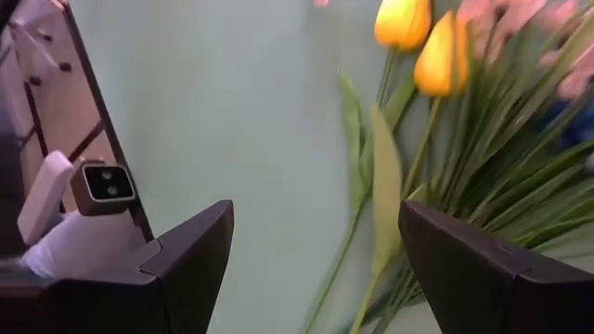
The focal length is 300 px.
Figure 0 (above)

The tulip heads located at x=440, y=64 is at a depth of 167mm.
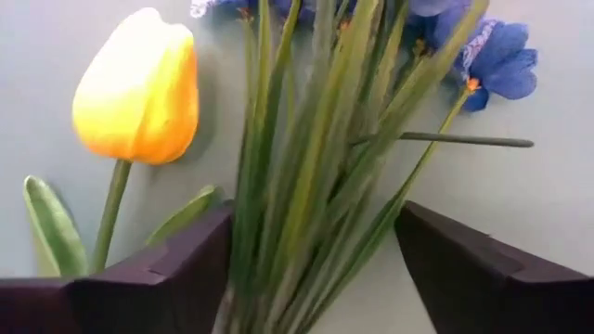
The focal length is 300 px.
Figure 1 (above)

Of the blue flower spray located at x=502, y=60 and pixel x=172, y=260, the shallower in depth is pixel x=172, y=260.
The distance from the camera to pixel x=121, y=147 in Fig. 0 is 346mm.
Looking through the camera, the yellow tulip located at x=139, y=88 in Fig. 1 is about 82mm away.
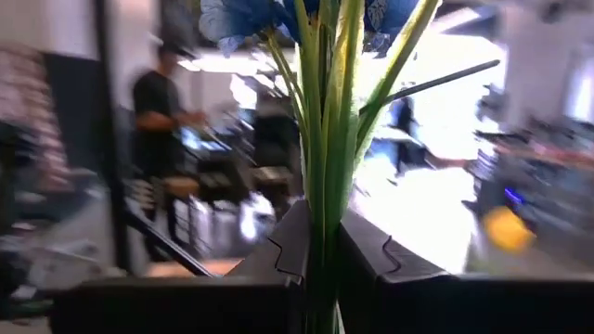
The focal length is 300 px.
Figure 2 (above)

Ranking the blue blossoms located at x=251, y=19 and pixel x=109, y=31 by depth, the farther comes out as pixel x=109, y=31.
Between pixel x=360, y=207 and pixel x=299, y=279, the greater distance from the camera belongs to pixel x=360, y=207.
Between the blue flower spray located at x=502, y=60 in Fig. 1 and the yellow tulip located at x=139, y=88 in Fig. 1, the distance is 106mm.
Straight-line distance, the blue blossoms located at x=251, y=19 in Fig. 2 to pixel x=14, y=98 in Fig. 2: 4101mm.
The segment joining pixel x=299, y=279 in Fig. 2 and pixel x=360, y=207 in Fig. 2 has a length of 3927mm.
